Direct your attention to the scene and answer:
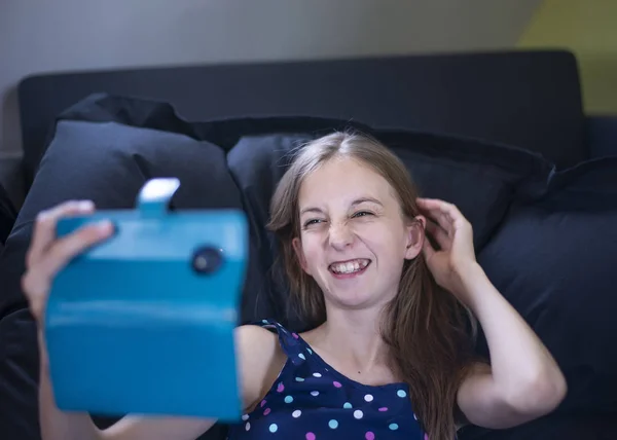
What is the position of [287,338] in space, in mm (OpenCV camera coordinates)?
(-29, 162, 965)

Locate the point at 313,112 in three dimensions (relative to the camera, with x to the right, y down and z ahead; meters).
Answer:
(0.01, -0.22, 1.42)

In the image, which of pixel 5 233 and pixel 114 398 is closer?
pixel 114 398

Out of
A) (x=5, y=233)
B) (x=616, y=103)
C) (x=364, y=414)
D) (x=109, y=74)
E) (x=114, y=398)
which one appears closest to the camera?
(x=114, y=398)

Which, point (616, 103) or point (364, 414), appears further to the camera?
point (616, 103)

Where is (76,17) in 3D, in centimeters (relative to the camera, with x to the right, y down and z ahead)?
(-46, -40, 140)

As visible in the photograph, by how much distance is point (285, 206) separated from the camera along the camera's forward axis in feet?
3.39

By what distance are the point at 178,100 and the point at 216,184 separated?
370 mm

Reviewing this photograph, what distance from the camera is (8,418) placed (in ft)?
2.92

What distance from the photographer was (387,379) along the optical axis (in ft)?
3.17

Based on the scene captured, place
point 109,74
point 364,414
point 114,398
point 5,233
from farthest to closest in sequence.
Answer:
point 109,74, point 5,233, point 364,414, point 114,398

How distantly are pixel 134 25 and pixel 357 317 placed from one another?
0.83 metres

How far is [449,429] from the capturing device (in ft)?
3.03

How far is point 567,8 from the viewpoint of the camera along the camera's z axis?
173cm

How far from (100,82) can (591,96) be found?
45.6 inches

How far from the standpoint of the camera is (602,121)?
58.6 inches

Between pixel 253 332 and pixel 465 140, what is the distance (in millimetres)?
525

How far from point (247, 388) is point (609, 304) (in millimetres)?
539

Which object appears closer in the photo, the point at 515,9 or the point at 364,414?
the point at 364,414

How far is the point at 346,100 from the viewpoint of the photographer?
1448 millimetres

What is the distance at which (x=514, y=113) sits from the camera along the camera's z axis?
1.46 metres

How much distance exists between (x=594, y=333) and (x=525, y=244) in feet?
0.55

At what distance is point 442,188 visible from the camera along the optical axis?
116 centimetres
